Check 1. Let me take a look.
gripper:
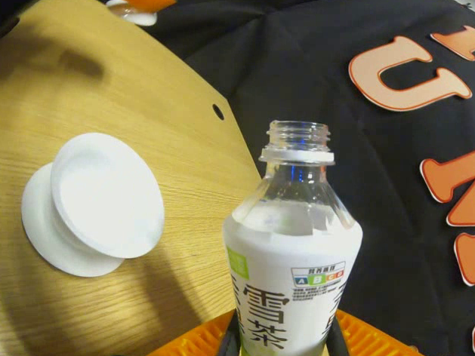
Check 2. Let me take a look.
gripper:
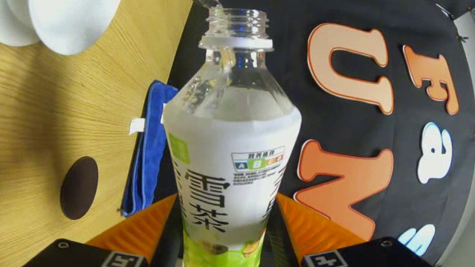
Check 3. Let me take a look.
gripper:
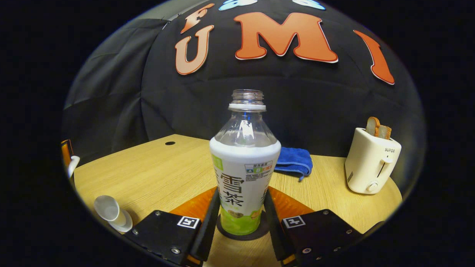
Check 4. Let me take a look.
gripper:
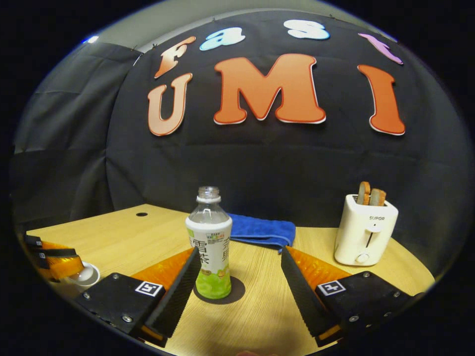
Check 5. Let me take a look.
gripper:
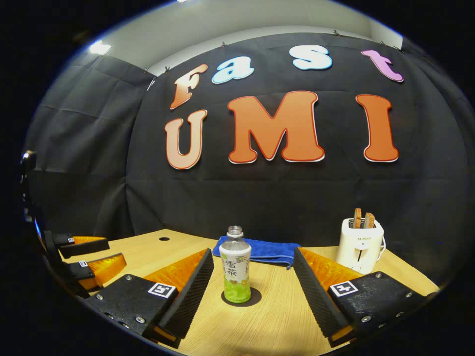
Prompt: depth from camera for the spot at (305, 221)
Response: 53.2cm

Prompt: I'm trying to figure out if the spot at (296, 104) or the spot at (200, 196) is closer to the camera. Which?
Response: the spot at (296, 104)

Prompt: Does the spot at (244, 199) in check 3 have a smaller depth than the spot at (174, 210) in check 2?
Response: yes

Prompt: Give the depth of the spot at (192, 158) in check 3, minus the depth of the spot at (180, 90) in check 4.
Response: -14.5cm

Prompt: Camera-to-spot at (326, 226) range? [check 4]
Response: 47.0cm

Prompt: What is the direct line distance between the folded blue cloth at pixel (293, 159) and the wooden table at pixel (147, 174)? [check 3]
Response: 45.1cm

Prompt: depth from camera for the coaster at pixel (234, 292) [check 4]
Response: 21.9cm

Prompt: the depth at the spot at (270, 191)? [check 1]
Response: 9.3cm

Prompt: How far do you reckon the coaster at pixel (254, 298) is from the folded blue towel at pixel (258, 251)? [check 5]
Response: 23.4cm

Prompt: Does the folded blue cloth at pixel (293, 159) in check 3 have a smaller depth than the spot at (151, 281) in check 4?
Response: no

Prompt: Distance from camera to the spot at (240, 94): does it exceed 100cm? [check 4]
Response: no

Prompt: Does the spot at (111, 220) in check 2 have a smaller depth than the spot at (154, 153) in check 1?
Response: no

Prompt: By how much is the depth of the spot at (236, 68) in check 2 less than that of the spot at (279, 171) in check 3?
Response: 23.6cm

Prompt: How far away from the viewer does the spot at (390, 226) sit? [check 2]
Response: 63.6cm

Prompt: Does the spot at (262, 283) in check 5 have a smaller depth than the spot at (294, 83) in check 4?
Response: yes

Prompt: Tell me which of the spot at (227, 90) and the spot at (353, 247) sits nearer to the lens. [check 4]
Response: the spot at (353, 247)

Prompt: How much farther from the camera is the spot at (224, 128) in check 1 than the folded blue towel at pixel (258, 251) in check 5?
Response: 18.2cm

